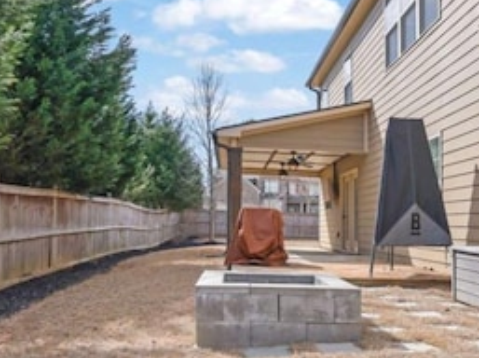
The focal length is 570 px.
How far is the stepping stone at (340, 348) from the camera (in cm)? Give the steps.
Endpoints: (314, 347), (360, 347)
Real size ≈ 32.2 cm
Size in the image = 360 - 314 = 46 px
Distance = focal length × real size / size in the image = 570 × 32.2 / 46 = 399.0 cm
